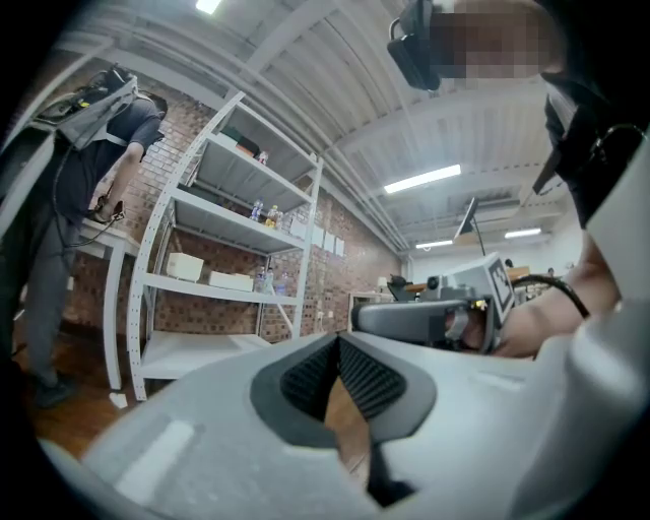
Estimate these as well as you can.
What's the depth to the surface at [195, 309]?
3.1 ft
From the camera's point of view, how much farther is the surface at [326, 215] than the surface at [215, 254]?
3.8 ft
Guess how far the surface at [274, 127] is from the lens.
3.1 ft
